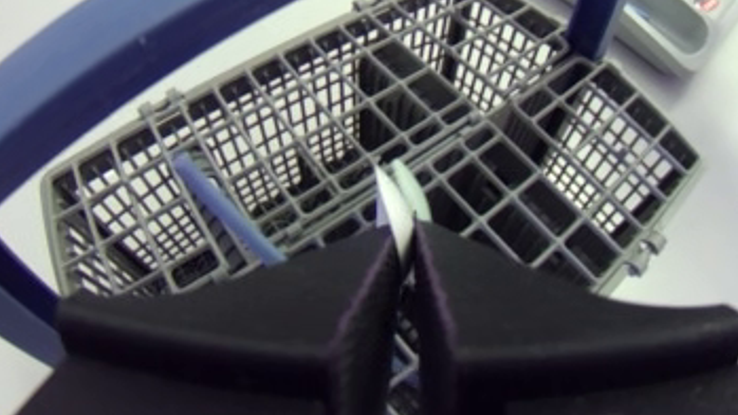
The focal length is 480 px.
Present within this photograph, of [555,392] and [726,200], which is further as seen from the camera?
[726,200]

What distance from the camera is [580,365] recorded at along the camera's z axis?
0.039 metres

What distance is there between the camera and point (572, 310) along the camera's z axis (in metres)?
0.053

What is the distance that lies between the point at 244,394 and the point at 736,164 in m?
0.565

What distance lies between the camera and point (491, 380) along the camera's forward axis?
0.041 metres

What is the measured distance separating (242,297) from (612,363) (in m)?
0.044

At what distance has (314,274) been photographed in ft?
0.244

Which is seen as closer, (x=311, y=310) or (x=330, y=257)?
(x=311, y=310)

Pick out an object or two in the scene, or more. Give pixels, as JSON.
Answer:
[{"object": "basket", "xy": [605, 153]}, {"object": "blue stick", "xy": [227, 219]}, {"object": "thin white utensil", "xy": [398, 202]}]

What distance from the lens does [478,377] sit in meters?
0.041

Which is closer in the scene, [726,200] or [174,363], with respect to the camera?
[174,363]

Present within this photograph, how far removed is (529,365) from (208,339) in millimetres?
29

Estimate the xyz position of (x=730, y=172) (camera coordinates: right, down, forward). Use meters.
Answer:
(0.389, -0.017, 0.413)

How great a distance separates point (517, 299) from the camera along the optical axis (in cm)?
5.9

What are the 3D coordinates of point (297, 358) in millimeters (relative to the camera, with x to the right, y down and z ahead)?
(-6, 14, 41)

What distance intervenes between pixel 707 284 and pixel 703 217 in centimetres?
7.9

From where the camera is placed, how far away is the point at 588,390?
0.134 feet

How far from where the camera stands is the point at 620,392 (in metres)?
0.041
